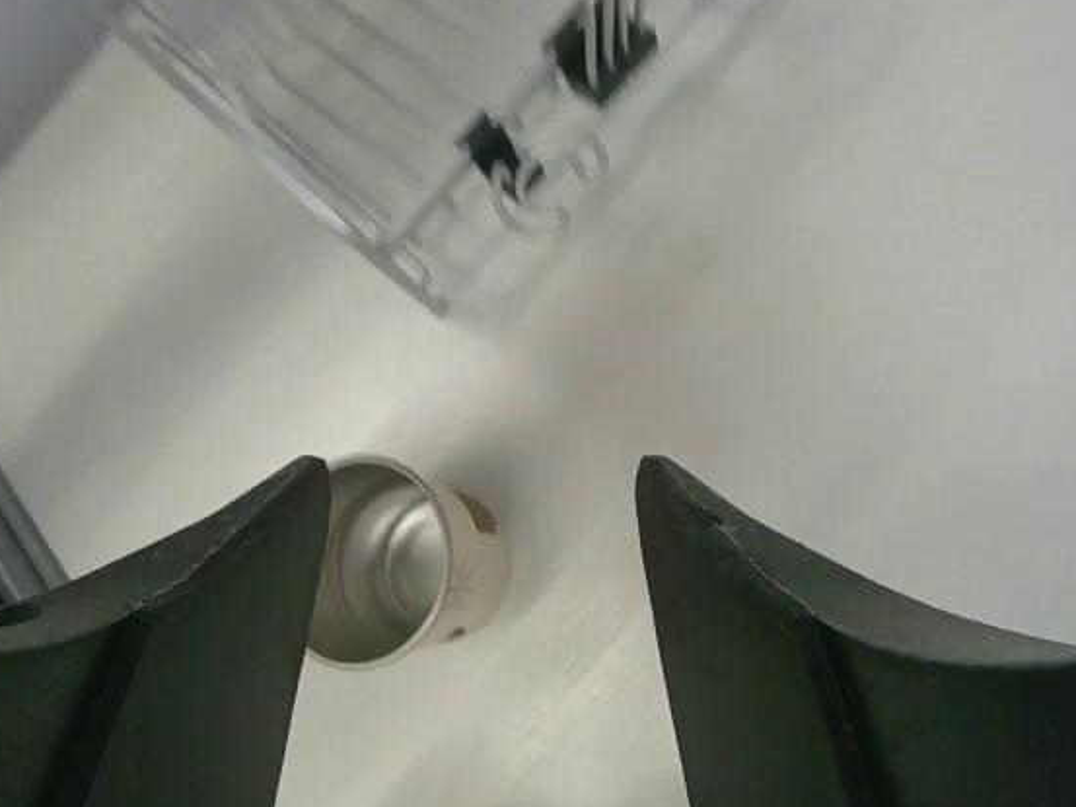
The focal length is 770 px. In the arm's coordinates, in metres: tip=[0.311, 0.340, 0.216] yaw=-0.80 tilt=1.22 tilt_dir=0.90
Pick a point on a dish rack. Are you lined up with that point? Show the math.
Dish rack: pixel (429, 61)
Going straight down, the gripper lands at: (642, 554)
Error right in the picture ≈ -0.104 m
Error up in the picture ≈ 0.279 m
Picture right, in the arm's axes = (cos(yaw), sin(yaw)) = (cos(-0.80), sin(-0.80)) = (0.697, -0.717)
Picture up, in the arm's axes = (-sin(yaw), cos(yaw)) = (0.717, 0.697)
Move = error right × picture right + error up × picture up = -0.104 × (0.697, -0.717) + 0.279 × (0.717, 0.697) = (0.128, 0.269) m
New position = tip + move = (0.311, 0.340) + (0.128, 0.269) = (0.439, 0.609) m
Distance to move = √(0.128² + 0.269²) = 0.298 m
Lined up (within 0.02 m)? 0.298 ≥ 0.02, so no
